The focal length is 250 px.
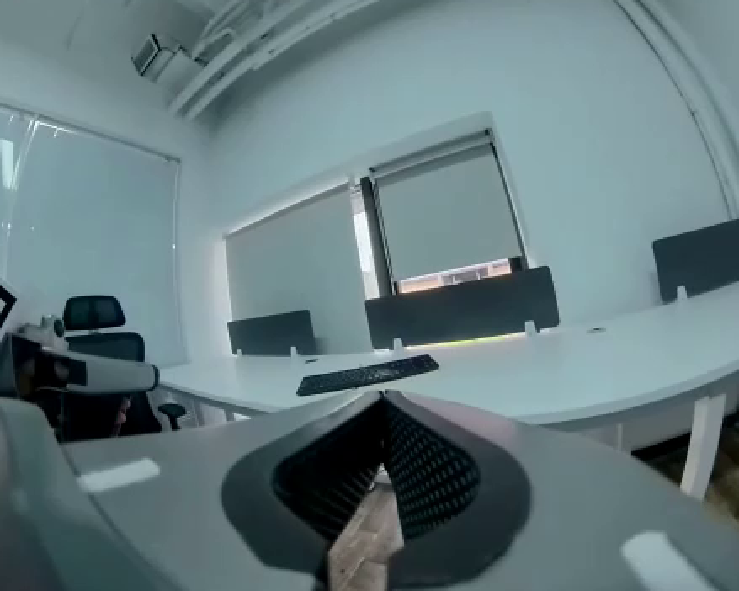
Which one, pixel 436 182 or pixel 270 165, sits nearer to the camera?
pixel 436 182

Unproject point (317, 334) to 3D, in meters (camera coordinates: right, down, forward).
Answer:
(-0.317, 0.237, 1.546)

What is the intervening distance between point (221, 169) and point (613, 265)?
258.0cm

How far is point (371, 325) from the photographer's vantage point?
1.158 metres

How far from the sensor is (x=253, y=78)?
1659 millimetres

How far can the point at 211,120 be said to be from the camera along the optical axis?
1.855 meters

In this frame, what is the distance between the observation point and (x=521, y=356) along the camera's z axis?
2.209 feet

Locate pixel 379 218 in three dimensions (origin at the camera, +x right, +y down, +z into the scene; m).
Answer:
(0.054, -0.446, 1.420)

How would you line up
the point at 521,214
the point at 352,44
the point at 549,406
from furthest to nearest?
1. the point at 352,44
2. the point at 521,214
3. the point at 549,406

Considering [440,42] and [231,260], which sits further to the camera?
[231,260]

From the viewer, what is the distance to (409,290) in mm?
1392

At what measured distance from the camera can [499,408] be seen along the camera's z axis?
436 millimetres

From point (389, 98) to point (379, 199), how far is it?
0.563 m

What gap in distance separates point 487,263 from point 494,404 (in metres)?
0.880

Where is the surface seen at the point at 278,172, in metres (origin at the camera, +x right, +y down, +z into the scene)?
(-0.593, -0.768, 1.475)

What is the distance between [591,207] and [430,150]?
33.27 inches

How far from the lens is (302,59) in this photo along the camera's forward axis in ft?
4.603

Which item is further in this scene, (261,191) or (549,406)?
(261,191)

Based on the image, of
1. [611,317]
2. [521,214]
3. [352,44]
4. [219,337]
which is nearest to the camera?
[611,317]

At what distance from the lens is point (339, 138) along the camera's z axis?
1.263 meters

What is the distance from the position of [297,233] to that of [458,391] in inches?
54.28

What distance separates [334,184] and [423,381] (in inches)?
48.98

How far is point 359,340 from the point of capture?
141.4cm
